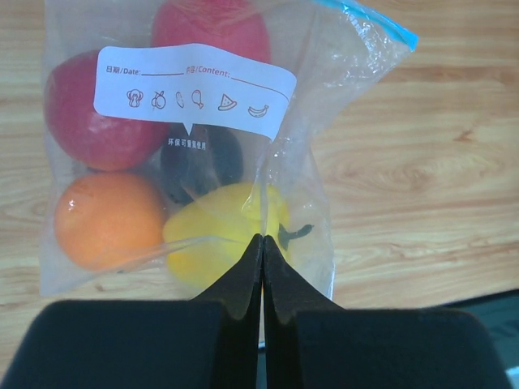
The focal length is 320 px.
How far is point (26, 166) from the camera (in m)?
0.24
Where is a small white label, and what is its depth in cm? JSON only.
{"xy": [188, 84], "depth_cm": 21.6}
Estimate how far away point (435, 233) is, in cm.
35.5
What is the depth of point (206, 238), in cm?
20.0
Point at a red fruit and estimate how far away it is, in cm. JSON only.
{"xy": [231, 26], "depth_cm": 22.9}
